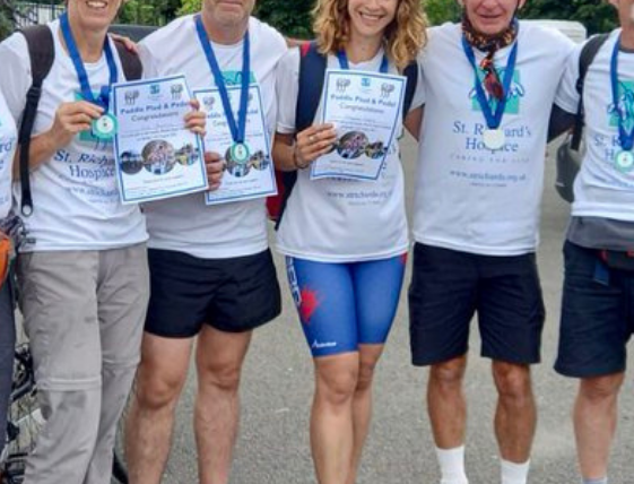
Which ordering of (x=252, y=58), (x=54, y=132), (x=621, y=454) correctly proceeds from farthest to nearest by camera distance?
(x=621, y=454), (x=252, y=58), (x=54, y=132)

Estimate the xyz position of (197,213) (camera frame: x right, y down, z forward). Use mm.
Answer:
(-413, -99, 3653)

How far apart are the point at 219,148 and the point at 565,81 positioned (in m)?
1.32

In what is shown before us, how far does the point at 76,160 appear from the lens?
3272mm

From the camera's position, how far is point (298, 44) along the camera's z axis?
3.88 meters

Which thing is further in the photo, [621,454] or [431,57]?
[621,454]

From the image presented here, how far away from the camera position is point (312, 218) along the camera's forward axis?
12.3 feet

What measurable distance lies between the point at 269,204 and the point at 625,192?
125 centimetres

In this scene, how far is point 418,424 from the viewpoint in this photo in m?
5.22

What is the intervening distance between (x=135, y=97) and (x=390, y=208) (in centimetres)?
100

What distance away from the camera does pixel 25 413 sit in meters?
4.43

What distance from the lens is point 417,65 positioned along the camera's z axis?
390cm

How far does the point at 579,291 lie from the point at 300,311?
1012mm

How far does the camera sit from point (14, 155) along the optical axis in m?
3.11

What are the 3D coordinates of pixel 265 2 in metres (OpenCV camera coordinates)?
(-1.43, -6.58, 29.13)

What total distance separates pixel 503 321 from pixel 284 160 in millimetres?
1017

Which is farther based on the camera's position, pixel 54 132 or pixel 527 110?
pixel 527 110

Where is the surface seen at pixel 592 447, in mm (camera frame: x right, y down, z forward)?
(1012, 753, 4006)

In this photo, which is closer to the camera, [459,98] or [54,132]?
[54,132]

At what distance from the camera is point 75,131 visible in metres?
3.13

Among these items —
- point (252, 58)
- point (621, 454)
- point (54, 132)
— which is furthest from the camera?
point (621, 454)

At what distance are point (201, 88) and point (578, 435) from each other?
1906 mm

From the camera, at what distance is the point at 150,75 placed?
3.57 meters
